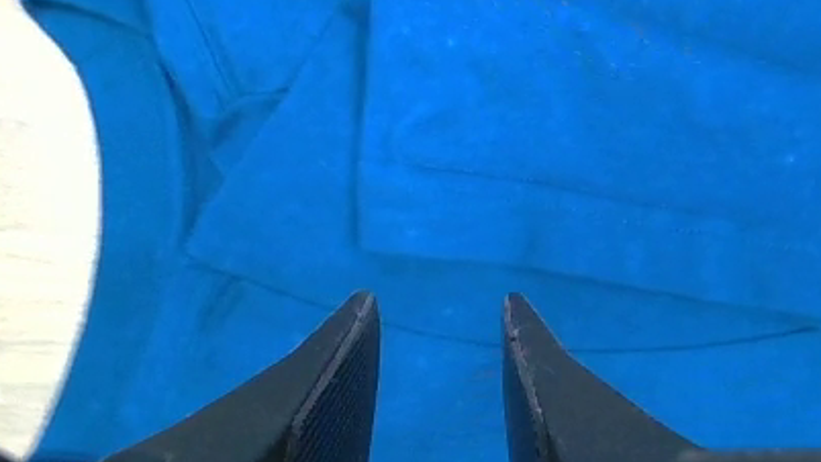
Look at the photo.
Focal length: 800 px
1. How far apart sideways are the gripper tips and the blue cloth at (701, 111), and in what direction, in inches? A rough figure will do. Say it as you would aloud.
three inches to the right
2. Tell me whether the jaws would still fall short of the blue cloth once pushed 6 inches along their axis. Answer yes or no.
no
